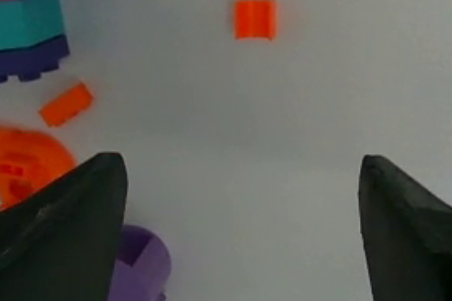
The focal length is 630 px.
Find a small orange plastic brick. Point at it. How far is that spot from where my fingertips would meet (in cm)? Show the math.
Where the fingertips would meet: pixel (238, 166), depth ≈ 14.9 cm
Small orange plastic brick: pixel (71, 103), depth ≈ 28.5 cm
Ahead = object depth − fingertip depth = 28.5 − 14.9 = 13.6 cm
Right of the fingertips ≈ -8.1 cm
Down from the fingertips ≈ -1.3 cm
Straight-line distance = √(ahead² + right² + down²) = √(13.6² + (-8.1)² + (-1.3)²) = 15.9 cm
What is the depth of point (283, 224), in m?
0.288
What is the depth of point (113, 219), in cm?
14.4
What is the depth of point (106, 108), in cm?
28.9
